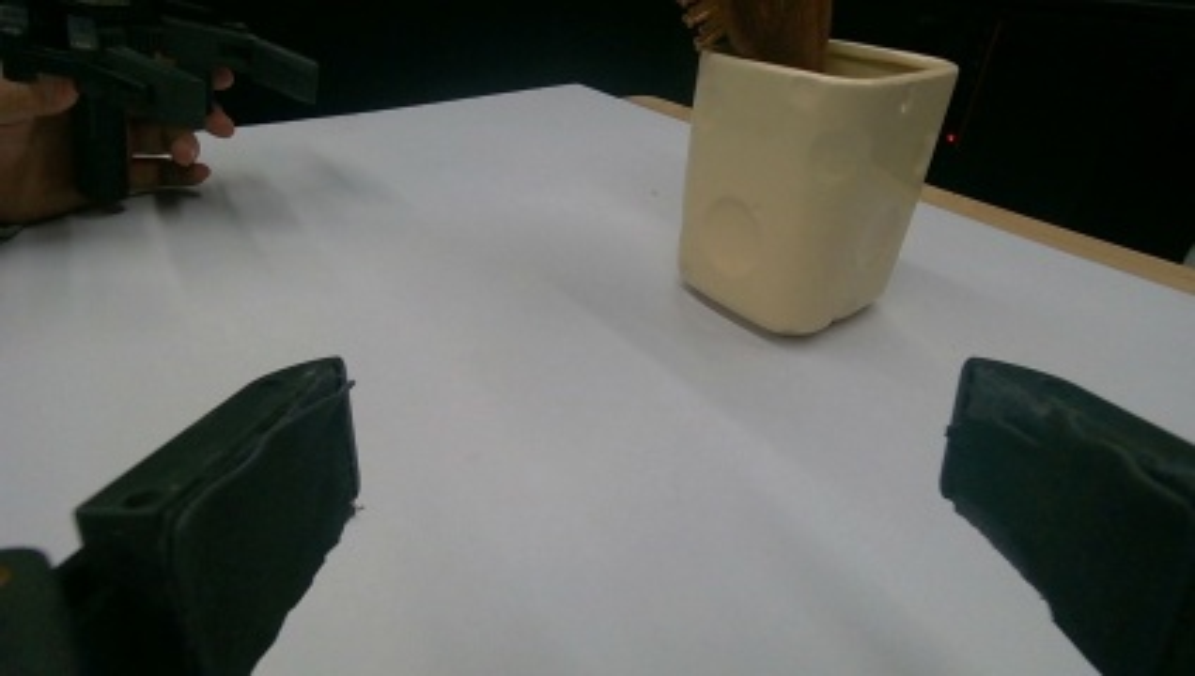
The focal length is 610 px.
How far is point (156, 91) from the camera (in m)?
0.316
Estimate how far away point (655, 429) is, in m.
0.221
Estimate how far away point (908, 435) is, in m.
0.220
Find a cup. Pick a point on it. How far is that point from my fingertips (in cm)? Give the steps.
Where the fingertips would meet: pixel (644, 384), depth ≈ 11.2 cm
Cup: pixel (810, 184), depth ≈ 22.2 cm
Ahead = object depth - fingertip depth = 22.2 - 11.2 = 11.0 cm
Right of the fingertips ≈ 6.9 cm
Down from the fingertips ≈ -6.5 cm
Distance = √(ahead² + right² + down²) = √(11.0² + 6.9² + (-6.5)²) = 14.5 cm
